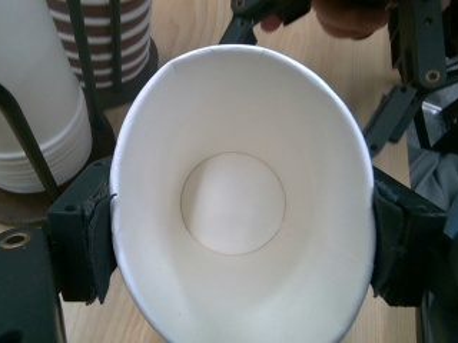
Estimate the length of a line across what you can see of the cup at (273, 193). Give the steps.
True size ≈ 6.5 cm
Opposite edges: (112, 193), (371, 193)
Apparent size = 371 − 112 = 259 px
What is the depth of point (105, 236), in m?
0.08
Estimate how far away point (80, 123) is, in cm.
18.6
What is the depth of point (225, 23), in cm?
33.1
